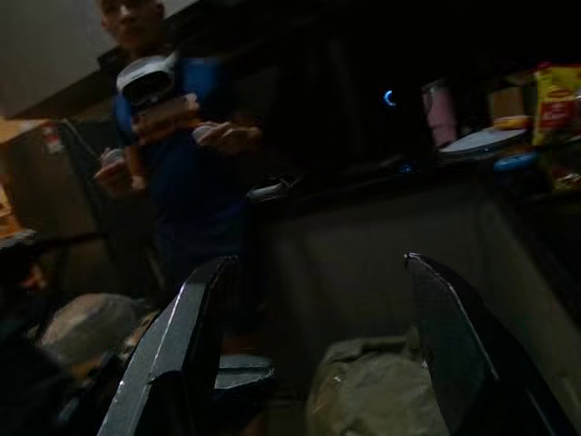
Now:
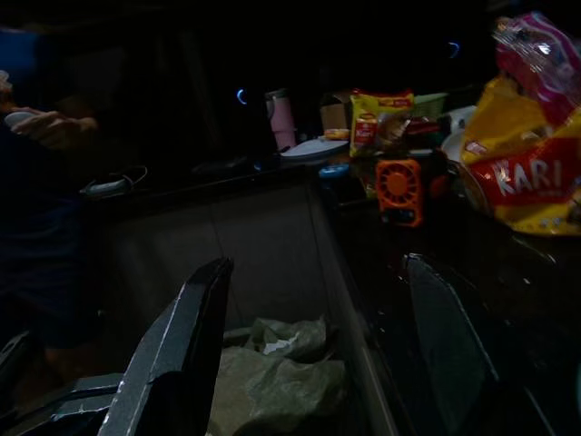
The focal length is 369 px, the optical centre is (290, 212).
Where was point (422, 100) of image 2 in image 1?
out of view
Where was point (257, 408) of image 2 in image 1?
[418, 425]
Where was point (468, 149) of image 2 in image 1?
out of view
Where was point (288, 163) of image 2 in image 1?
[450, 159]
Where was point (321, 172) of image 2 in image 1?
[498, 164]
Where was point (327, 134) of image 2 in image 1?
[497, 124]
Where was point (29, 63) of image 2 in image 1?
[210, 84]
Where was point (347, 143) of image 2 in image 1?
[525, 131]
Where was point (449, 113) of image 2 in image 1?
out of view
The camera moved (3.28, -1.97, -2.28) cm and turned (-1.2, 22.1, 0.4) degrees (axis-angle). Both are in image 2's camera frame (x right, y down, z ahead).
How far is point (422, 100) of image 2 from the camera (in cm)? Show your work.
In image 1: out of view, so can't triangulate
Depth by eye ≈ 105.2 cm
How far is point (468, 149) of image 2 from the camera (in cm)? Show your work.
In image 1: out of view, so can't triangulate
Depth by eye ≈ 42.9 cm
